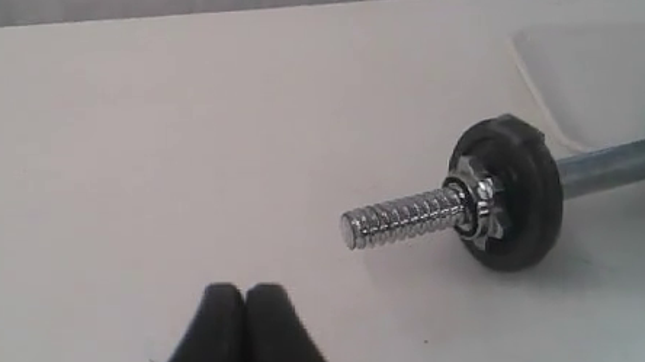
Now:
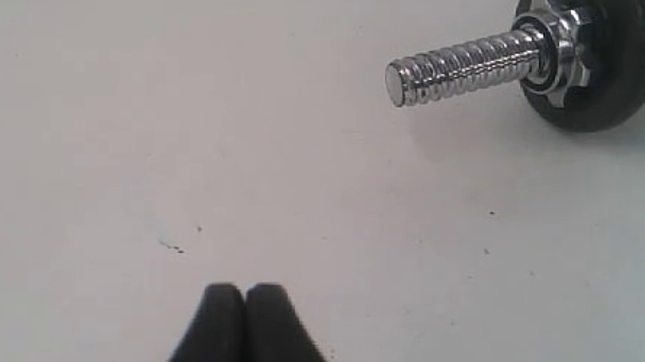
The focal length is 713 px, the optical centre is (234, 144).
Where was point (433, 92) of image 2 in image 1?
[378, 239]
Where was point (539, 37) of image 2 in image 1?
[463, 195]
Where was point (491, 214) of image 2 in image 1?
[424, 343]
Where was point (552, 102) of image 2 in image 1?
[478, 246]
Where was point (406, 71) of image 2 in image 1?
[355, 222]
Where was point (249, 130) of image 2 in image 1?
[226, 255]
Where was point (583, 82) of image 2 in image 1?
[498, 235]
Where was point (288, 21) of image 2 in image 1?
[262, 146]
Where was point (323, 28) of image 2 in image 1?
[292, 155]
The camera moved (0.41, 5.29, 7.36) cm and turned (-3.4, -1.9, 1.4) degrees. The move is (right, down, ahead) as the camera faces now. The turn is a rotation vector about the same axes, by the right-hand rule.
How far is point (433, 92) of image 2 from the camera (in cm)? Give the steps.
In image 1: (378, 239)
Lens distortion: small
Without the rotation = (378, 239) rotated by (3.4, 1.9, -1.4) degrees = (404, 193)
Parallax in y = 193 − 92 = 101 px
Pixels from centre = 193 − 144 = 49 px
Depth = (focal length × move down − pixels from centre × move ahead) ÷ parallax = (713 × 5.29 − 49 × 7.36) ÷ 101 = (3771.77 − 360.64) ÷ 101 = 3411.13 ÷ 101 = 33.8 cm
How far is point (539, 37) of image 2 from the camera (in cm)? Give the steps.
In image 1: (463, 195)
Lens distortion: small
Without the rotation = (463, 195) rotated by (3.4, 1.9, -1.4) degrees = (490, 147)
Parallax in y = 147 − 37 = 110 px
Pixels from centre = 147 − 144 = 3 px
Depth = (focal length × move down − pixels from centre × move ahead) ÷ parallax = (713 × 5.29 − 3 × 7.36) ÷ 110 = (3771.77 − 22.08) ÷ 110 = 3749.69 ÷ 110 = 34.1 cm
